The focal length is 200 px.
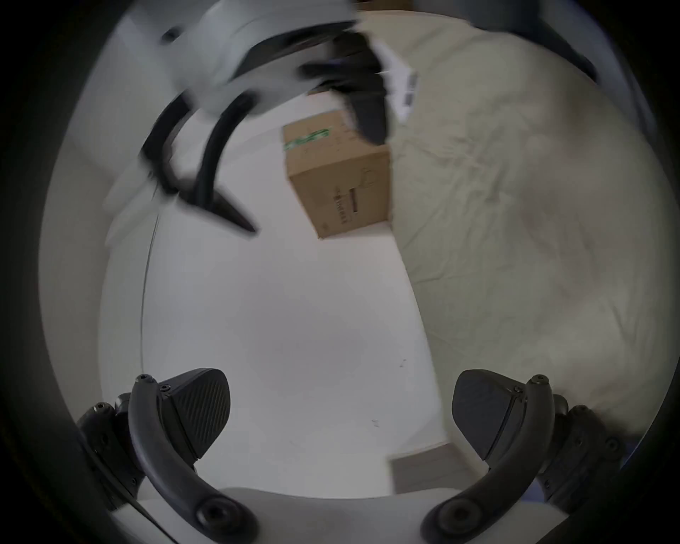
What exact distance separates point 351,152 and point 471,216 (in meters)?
0.629

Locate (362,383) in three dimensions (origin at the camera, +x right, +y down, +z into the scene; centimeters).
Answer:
(12.8, 64.9, 105.4)

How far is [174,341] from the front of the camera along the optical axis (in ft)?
4.268

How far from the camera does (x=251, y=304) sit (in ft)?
4.235

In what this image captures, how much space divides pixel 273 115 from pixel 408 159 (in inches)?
90.10

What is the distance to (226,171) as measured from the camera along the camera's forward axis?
175.7cm

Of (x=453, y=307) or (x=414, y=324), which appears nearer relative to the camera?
(x=453, y=307)

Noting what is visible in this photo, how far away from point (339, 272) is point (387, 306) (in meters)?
0.369

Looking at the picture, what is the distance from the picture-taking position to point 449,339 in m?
0.709

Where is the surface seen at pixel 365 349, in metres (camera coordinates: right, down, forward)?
(0.147, 0.452, 1.115)

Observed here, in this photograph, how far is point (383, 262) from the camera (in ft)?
4.152

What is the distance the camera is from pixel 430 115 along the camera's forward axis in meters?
0.388

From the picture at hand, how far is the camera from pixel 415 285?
106.9 centimetres

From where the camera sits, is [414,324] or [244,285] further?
[244,285]

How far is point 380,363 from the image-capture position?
3.530 ft

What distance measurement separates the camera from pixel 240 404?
1.081 m

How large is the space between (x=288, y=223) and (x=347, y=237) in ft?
1.536

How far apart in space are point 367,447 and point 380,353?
0.625 meters

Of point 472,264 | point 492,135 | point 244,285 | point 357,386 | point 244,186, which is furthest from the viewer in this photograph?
point 244,186

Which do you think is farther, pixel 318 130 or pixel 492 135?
pixel 318 130

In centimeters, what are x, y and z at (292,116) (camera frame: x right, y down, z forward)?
(-57.8, -187.0, 189.1)

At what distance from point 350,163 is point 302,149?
0.262 metres

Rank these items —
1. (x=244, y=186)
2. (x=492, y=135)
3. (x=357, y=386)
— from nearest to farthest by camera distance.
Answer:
1. (x=492, y=135)
2. (x=357, y=386)
3. (x=244, y=186)
